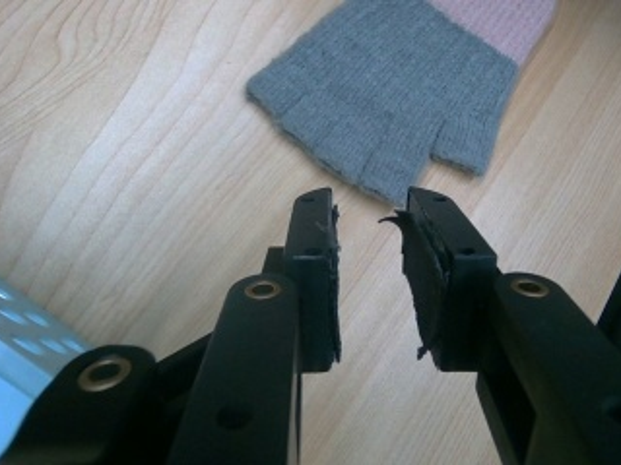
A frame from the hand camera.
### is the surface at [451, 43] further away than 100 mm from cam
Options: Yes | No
Yes

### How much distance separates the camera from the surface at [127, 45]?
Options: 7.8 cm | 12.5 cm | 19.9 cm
19.9 cm

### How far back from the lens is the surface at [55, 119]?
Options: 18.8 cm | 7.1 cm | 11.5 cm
18.8 cm

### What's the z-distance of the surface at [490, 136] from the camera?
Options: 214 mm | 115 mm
214 mm

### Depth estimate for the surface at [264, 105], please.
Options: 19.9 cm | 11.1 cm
19.9 cm

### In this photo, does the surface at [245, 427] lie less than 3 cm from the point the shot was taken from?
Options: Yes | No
No

